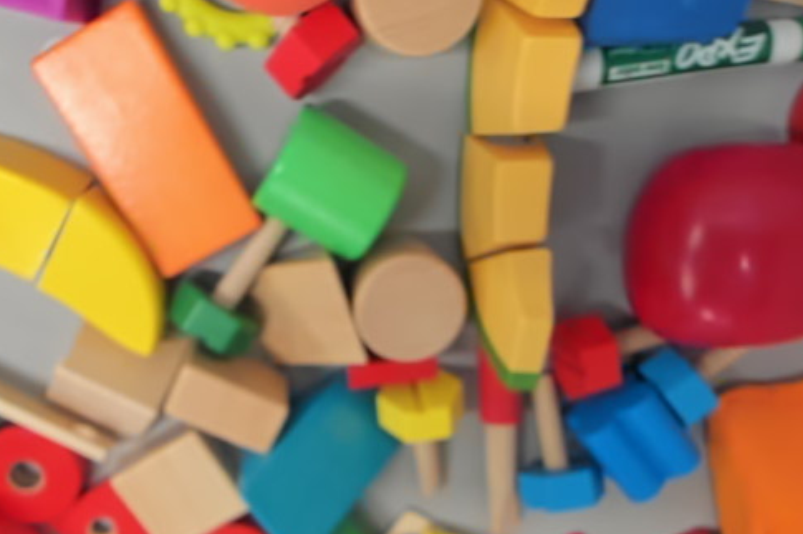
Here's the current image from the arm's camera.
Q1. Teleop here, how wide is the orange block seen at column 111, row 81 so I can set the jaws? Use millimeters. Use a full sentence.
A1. To grasp the orange block seen at column 111, row 81, the gripper must open about 46 mm.

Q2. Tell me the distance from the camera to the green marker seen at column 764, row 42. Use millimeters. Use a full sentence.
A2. From where the picture was taken, the green marker seen at column 764, row 42 is about 315 mm away.

